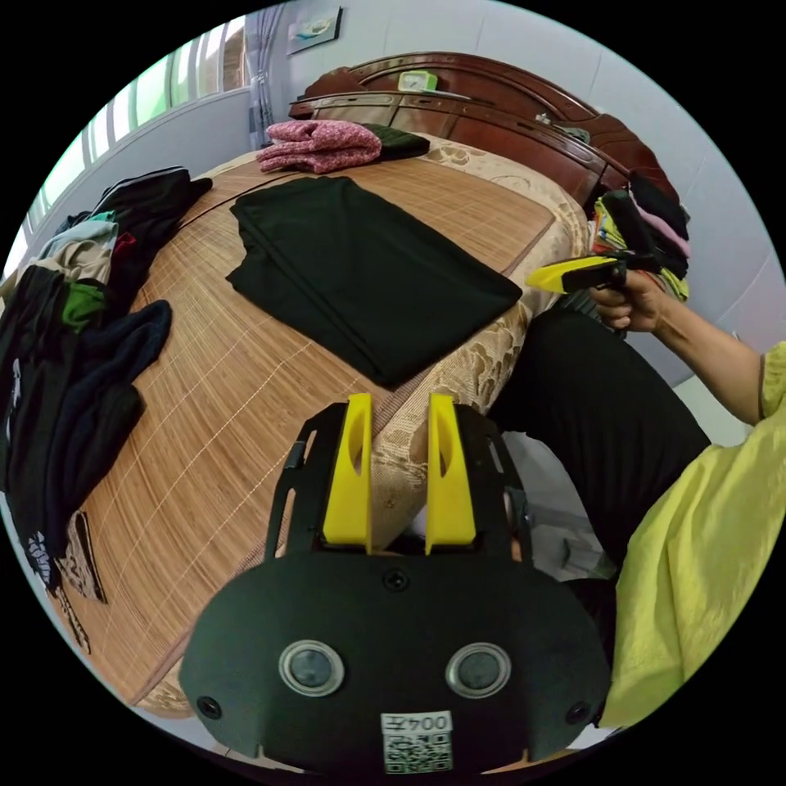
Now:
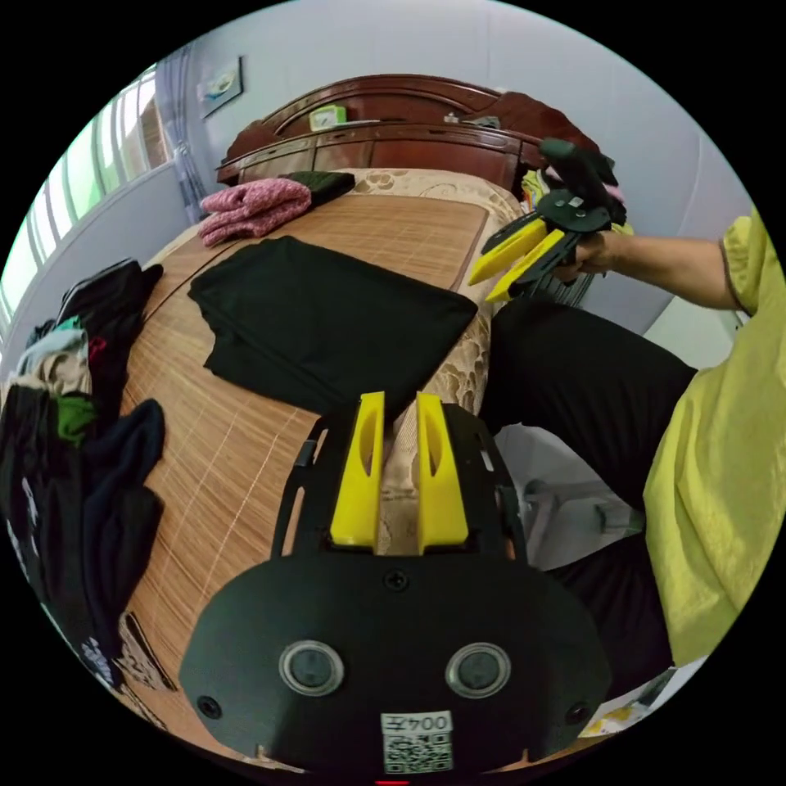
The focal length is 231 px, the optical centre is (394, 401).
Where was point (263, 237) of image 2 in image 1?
[322, 174]
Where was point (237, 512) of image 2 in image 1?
[216, 431]
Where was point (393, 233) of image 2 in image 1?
[455, 205]
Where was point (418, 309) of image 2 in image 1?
[463, 281]
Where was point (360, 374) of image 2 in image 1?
[385, 323]
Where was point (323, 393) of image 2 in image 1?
[342, 330]
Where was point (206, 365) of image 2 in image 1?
[229, 278]
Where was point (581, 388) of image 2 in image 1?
[601, 414]
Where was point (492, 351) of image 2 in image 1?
[523, 350]
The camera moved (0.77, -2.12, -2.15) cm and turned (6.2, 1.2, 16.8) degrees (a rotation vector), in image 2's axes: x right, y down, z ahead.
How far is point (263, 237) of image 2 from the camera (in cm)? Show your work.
Match in image 1: (322, 174)
Lens distortion: too large to triangulate
Estimated depth ≈ 67.0 cm
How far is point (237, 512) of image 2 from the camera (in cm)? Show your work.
Match in image 1: (216, 431)
Lens distortion: too large to triangulate
Estimated depth ≈ 23.7 cm
